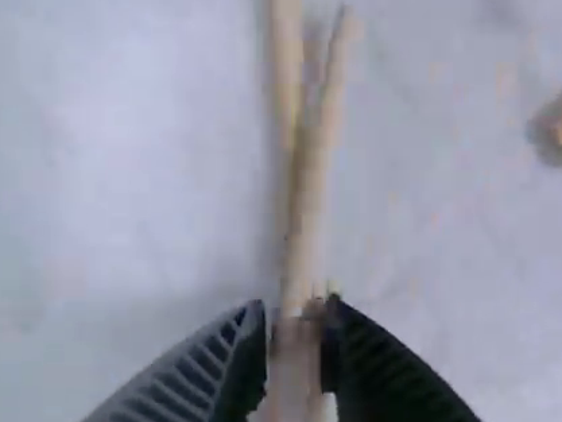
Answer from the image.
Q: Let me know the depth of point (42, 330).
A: approx. 0.143 m
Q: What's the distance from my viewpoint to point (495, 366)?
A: approx. 0.126 m
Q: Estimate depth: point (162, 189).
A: approx. 0.129 m
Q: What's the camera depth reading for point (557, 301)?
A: approx. 0.120 m
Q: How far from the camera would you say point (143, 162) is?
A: approx. 0.128 m
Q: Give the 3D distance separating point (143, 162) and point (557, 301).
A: approx. 0.089 m
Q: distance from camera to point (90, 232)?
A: approx. 0.135 m
